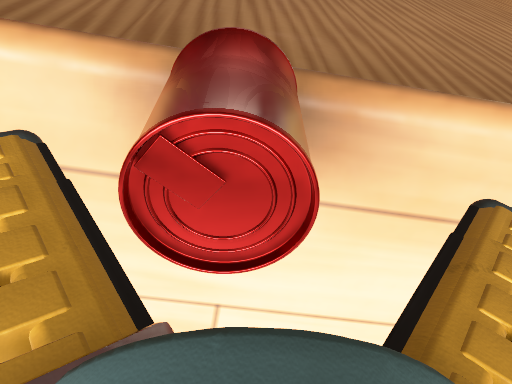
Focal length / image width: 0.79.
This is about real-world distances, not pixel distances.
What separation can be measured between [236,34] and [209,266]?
0.098 meters

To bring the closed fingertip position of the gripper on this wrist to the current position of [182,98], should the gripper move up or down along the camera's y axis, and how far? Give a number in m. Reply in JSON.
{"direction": "up", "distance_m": 0.033}

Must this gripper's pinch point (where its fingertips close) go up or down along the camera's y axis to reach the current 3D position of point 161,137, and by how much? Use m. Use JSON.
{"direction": "up", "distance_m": 0.020}

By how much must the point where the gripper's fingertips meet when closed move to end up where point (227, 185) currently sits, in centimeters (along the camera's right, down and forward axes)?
(-1.0, -0.7, 0.8)

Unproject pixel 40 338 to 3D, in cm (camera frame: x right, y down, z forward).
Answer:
(-3.1, 2.1, 5.9)

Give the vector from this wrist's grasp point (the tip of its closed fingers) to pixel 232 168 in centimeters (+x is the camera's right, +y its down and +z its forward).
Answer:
(-0.8, -1.2, 0.4)

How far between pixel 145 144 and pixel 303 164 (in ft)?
0.152

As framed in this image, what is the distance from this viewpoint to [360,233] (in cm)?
25.1

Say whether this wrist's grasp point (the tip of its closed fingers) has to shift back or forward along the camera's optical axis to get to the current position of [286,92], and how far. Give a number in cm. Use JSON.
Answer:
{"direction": "forward", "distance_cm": 2.8}

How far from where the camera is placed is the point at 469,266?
0.087 meters

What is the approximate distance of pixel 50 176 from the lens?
0.091 meters

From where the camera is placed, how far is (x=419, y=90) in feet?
0.696

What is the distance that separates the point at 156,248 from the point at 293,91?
3.11 inches

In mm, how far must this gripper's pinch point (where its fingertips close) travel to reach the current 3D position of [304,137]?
32

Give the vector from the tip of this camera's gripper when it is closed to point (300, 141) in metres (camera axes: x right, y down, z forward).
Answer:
(0.013, -0.020, 0.005)

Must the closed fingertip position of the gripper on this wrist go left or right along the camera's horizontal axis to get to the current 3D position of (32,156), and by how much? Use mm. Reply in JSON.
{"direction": "left", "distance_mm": 52}

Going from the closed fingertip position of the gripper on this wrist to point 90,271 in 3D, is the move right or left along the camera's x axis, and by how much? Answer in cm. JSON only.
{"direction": "left", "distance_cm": 2.9}

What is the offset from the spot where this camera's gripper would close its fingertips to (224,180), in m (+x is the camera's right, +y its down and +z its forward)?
(-0.010, -0.009, 0.005)

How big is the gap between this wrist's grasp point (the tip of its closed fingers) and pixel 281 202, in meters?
0.014

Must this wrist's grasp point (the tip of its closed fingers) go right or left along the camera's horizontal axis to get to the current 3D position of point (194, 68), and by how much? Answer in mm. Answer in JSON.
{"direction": "left", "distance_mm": 22}
